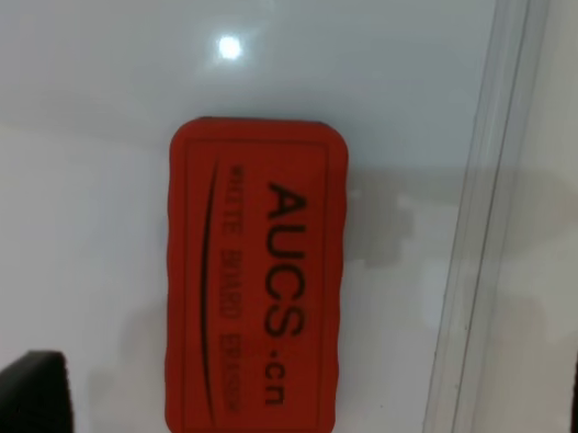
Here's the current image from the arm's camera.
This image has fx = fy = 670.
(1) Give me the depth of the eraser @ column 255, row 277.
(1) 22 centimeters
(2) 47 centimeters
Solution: (1) 22 centimeters
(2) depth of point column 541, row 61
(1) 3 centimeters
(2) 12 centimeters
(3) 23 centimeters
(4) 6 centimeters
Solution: (3) 23 centimeters
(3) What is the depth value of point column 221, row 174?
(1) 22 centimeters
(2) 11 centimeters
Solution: (1) 22 centimeters
